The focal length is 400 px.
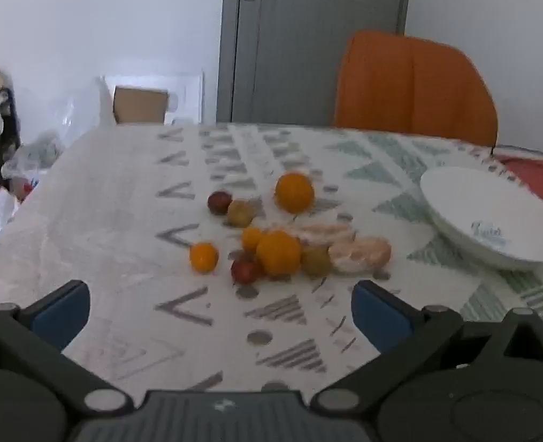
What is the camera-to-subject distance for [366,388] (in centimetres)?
6.7

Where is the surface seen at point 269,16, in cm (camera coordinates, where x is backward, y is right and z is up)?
(-164.2, 1.2, 92.3)

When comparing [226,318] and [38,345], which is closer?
[38,345]

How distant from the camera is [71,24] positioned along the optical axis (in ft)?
4.767

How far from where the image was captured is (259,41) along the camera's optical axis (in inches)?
66.31

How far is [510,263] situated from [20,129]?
1955 mm

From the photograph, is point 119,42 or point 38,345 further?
point 119,42

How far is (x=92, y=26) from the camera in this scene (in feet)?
4.867

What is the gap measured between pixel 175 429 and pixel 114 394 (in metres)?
0.015

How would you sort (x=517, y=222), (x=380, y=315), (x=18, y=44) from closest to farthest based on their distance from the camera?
(x=380, y=315)
(x=517, y=222)
(x=18, y=44)

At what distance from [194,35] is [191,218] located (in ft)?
4.685

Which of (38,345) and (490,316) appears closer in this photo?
(38,345)

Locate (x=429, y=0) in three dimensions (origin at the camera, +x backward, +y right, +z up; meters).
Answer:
(-1.372, 0.683, 0.884)

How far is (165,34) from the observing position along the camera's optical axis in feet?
5.198

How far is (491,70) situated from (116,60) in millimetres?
1538

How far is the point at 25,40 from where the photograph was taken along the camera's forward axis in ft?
4.666

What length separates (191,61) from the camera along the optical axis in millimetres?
1663

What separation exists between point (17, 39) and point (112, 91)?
21.27 inches

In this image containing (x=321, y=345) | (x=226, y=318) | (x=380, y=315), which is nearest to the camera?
(x=380, y=315)

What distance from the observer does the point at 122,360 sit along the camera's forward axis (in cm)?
26.6

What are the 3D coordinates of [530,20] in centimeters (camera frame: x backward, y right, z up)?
(-90.7, 81.6, 57.4)

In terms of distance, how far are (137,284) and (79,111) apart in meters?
1.594

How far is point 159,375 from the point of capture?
25.8 centimetres
